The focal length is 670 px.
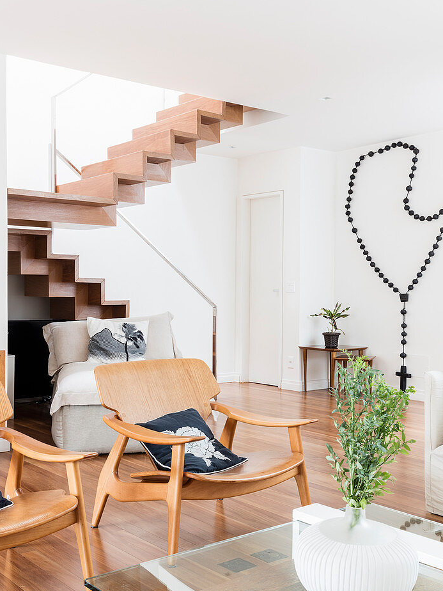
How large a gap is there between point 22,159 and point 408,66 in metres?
3.58

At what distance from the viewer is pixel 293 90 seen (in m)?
5.05

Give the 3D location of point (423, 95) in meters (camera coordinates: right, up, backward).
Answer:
(1.57, 1.55, -5.18)

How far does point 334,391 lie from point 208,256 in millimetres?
6024

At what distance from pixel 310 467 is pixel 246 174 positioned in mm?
4373

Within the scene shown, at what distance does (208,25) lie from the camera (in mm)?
3797

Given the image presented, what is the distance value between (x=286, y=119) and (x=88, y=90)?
1790mm

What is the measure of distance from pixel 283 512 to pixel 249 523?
24 cm

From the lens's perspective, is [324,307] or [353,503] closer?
[353,503]

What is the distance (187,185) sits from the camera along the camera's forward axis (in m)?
7.35

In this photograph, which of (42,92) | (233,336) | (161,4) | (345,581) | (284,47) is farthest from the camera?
(233,336)

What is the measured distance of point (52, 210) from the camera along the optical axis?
5.19 metres

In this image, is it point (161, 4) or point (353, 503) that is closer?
point (353, 503)

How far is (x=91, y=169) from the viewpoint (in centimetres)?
606

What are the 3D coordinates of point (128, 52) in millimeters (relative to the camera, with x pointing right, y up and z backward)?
(-590, 1545, -4255)

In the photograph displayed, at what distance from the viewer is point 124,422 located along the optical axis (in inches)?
114

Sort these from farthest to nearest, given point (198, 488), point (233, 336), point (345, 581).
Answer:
1. point (233, 336)
2. point (198, 488)
3. point (345, 581)

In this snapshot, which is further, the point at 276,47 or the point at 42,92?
the point at 42,92

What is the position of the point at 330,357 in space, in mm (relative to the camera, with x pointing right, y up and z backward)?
(1152, -661, -7058)

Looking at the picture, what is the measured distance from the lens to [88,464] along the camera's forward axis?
166 inches

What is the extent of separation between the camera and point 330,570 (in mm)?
1445

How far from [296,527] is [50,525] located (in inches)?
31.8

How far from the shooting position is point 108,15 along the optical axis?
3.68 meters
